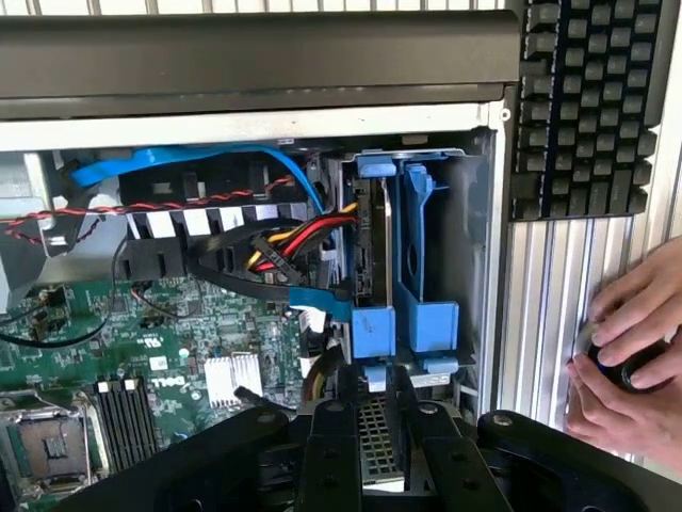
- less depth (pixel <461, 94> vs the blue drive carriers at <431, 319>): pixel <461, 94>
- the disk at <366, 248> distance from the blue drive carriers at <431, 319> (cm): 5.3
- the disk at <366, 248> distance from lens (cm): 20.2
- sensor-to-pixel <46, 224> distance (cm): 17.6
